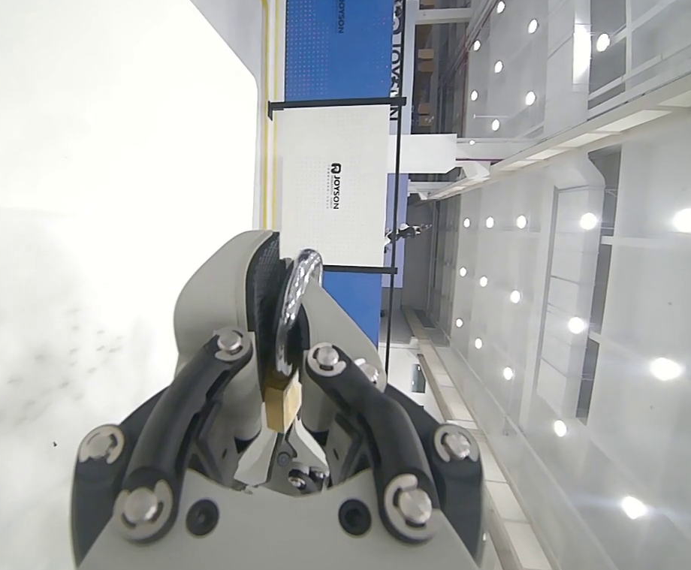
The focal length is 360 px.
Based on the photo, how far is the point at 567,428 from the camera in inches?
179.87

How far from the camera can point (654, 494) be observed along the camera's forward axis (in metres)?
3.436

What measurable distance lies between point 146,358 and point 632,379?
459.4 cm

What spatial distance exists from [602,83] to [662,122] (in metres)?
0.761

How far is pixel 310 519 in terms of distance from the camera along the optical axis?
61mm

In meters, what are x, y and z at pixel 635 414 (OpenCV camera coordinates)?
(2.745, 1.227, 3.727)

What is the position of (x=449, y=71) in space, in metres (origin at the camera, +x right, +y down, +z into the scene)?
(1.800, -3.674, 6.271)

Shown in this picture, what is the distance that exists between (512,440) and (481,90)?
17.312 feet

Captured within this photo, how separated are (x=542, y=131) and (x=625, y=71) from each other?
1110 millimetres

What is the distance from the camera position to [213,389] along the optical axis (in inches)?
3.20

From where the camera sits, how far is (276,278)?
12.3cm

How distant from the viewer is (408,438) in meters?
0.075

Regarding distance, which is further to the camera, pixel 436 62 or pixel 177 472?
pixel 436 62

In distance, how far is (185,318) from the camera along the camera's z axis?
0.329 feet

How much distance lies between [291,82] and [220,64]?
2863 millimetres

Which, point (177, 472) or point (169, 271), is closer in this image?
point (177, 472)

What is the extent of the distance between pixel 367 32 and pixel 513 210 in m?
3.778

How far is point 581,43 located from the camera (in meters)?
3.933

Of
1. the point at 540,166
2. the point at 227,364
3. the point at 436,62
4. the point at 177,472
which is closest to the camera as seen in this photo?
the point at 177,472

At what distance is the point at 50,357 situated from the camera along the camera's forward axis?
0.221 m

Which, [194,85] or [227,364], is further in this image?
[194,85]

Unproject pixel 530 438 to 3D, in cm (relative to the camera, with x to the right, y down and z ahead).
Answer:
(243.5, 202.6, 514.7)

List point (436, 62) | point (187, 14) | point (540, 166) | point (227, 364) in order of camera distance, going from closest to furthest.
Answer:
point (227, 364) → point (187, 14) → point (540, 166) → point (436, 62)
